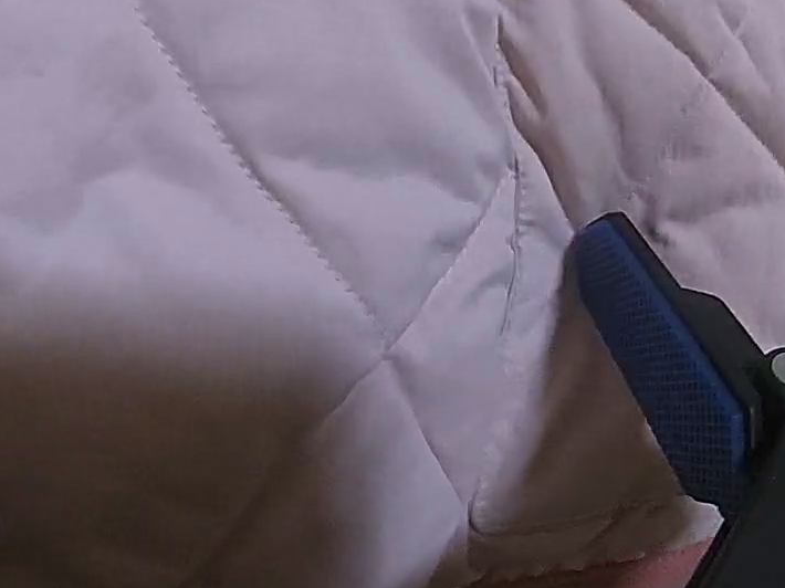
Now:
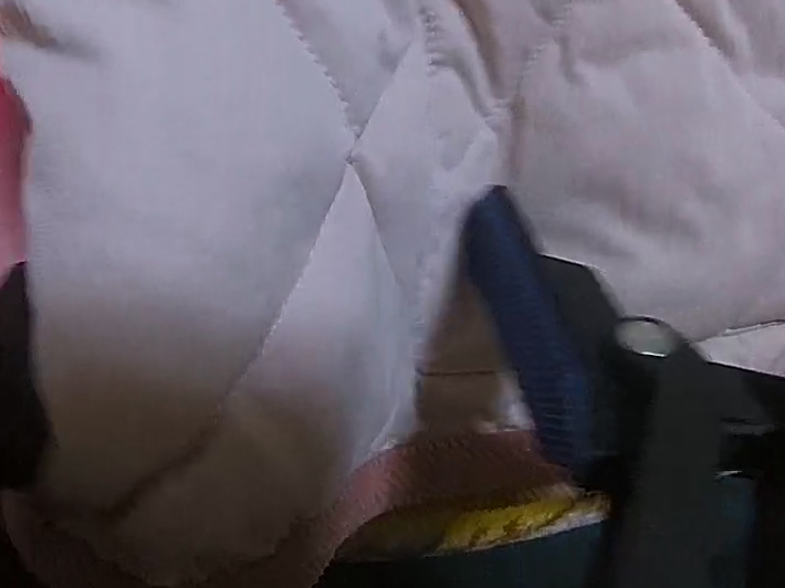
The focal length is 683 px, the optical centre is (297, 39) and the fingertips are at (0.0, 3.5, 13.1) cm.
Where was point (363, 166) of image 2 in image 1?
[401, 359]
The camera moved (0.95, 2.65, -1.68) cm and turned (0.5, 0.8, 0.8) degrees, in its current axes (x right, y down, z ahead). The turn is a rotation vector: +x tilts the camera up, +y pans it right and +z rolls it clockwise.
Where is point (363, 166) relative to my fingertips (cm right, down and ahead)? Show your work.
Match in image 1: (401, 359)
Lens distortion: too large to triangulate
Depth ≈ 9.4 cm
Right of the camera = (x - centre x) · depth / focal length = (363 - 297) · 9.4 / 683 = 0.9 cm
Down from the camera = (y - centre y) · depth / focal length = (166 - 39) · 9.4 / 683 = 1.7 cm
Offset = (right, down, depth) - fingertips = (0.9, 1.7, 9.4) - (0.0, 3.5, 13.1) = (0.9, -1.8, -3.7) cm
Is that point where the fingertips would close? no
